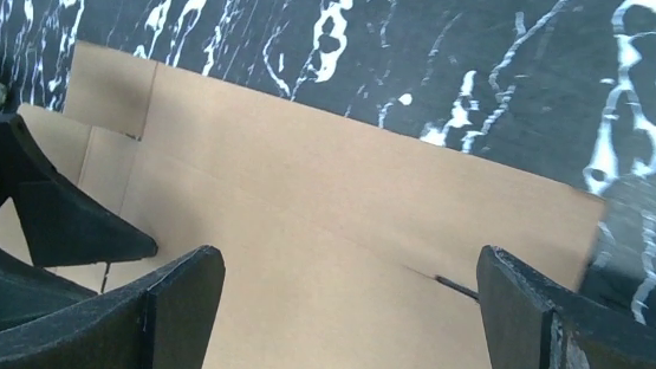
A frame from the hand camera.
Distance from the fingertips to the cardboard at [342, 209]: 119 mm.
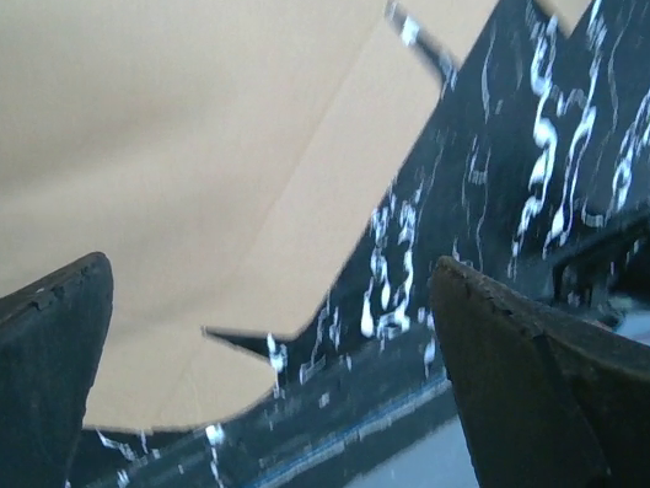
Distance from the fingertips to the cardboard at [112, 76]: 102 mm.
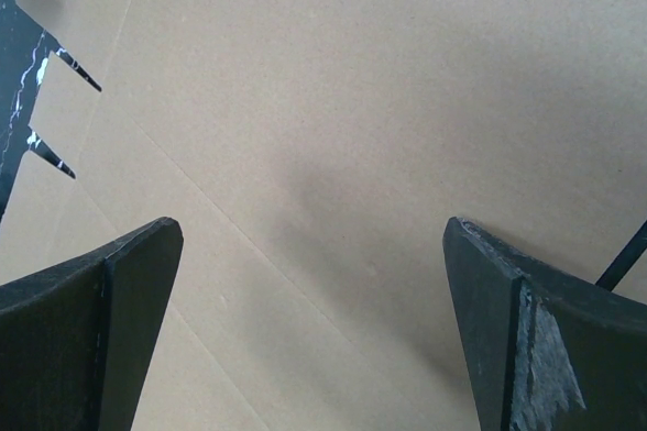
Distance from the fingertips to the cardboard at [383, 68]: 63 mm.
